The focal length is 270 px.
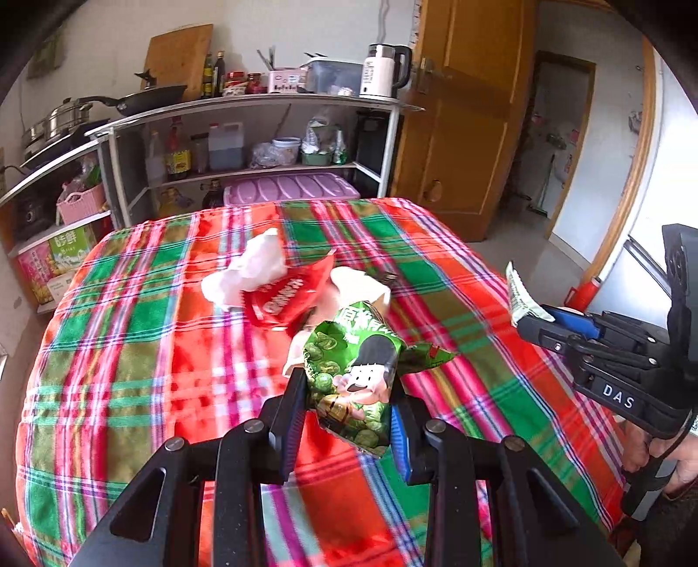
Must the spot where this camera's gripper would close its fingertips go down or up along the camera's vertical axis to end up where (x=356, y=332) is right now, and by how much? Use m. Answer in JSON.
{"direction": "up", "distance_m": 0.023}

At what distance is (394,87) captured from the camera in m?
0.688

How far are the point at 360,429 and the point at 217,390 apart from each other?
12.1cm

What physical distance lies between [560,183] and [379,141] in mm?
3144

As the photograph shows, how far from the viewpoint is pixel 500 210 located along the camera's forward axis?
7.525 ft

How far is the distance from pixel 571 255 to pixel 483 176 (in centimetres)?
146.4

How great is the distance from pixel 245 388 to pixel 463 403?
0.162 meters

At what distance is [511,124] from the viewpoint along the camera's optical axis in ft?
3.376

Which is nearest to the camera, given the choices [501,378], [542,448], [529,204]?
[542,448]

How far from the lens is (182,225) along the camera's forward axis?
1.088ft

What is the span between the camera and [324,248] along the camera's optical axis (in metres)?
0.321

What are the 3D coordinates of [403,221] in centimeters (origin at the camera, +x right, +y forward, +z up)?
(9.1, 40.4, 13.3)

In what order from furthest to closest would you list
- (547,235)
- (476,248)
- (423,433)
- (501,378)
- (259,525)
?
(547,235) > (476,248) > (501,378) > (423,433) > (259,525)

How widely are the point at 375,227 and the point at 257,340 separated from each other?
25.0 cm

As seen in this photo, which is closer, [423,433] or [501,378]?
[423,433]

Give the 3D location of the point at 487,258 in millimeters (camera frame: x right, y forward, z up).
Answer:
(859, 1453, 284)

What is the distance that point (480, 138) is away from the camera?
3.477ft

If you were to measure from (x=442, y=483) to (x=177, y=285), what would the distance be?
285mm

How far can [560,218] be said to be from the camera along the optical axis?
182.8cm

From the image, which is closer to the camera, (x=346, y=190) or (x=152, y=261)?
(x=152, y=261)

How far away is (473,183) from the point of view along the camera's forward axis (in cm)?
125.5

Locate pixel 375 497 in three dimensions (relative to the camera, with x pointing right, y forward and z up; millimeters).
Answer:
(18, 129, -114)

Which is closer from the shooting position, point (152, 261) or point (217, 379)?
point (217, 379)

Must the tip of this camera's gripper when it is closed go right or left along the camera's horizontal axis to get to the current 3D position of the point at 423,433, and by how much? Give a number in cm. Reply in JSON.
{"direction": "right", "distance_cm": 2.4}

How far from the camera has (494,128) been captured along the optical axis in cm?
103.1

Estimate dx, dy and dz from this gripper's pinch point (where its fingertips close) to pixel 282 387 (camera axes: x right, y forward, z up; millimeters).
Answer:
(-44, 46, -22)

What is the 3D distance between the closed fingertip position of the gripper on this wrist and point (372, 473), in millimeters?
72
